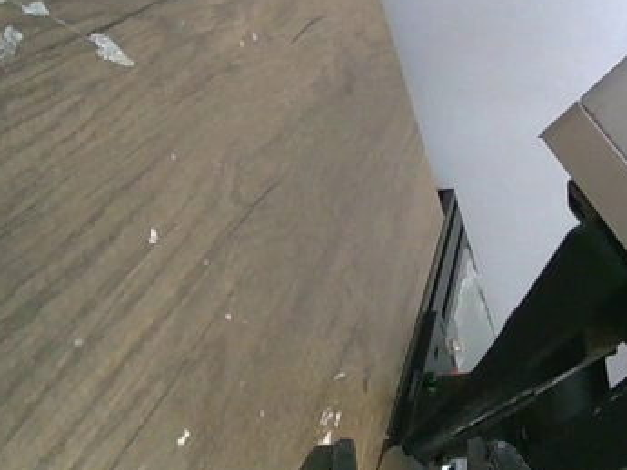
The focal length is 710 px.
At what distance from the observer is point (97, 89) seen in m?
0.269

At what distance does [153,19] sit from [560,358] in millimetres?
221

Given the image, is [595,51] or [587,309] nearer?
[587,309]

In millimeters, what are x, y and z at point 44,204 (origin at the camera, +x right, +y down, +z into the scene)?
(-84, -10, 237)

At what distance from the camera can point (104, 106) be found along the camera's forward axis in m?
0.271

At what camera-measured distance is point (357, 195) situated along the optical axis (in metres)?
0.502

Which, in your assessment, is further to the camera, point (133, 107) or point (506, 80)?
point (506, 80)

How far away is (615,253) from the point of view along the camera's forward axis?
167 millimetres

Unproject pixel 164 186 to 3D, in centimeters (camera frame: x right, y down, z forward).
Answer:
(-5.9, -2.0, 29.6)

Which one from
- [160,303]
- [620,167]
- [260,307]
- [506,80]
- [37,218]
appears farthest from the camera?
[506,80]

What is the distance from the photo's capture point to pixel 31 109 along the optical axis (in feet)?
0.782

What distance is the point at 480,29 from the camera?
68.4 centimetres

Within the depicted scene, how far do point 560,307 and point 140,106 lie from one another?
0.617 ft

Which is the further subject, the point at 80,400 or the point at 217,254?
the point at 217,254

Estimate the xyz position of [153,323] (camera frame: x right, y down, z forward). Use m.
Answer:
(-0.059, 0.033, 0.275)

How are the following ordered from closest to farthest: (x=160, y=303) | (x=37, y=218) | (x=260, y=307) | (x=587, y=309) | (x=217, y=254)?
(x=587, y=309) < (x=37, y=218) < (x=160, y=303) < (x=217, y=254) < (x=260, y=307)

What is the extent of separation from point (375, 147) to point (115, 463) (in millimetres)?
365

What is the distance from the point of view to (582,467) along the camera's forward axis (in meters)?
0.165

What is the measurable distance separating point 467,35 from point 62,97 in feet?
1.710

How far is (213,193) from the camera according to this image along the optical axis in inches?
12.94

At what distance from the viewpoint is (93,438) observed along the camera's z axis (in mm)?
238

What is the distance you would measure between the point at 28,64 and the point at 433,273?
47.0 centimetres

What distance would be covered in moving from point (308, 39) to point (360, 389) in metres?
0.228
